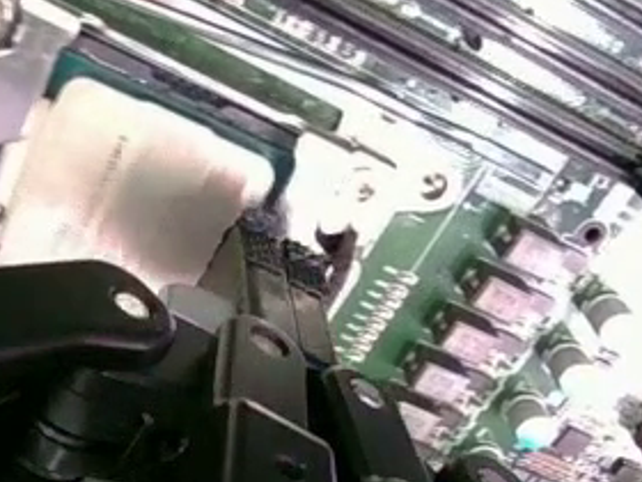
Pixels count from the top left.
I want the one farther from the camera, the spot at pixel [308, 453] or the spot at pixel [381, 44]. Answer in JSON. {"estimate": "spot at pixel [381, 44]"}
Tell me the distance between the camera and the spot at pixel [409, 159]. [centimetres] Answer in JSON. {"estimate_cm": 16.5}
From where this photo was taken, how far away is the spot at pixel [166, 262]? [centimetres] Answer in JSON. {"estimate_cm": 16.1}
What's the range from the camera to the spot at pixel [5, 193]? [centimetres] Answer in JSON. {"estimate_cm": 15.3}
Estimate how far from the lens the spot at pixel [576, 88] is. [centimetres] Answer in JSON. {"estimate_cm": 16.2}
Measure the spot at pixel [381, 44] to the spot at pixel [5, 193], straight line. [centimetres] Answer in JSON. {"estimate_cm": 6.8}
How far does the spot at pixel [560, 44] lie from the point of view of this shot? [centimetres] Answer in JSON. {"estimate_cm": 15.8}
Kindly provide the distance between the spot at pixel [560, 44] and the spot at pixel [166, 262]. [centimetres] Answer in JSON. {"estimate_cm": 7.5}
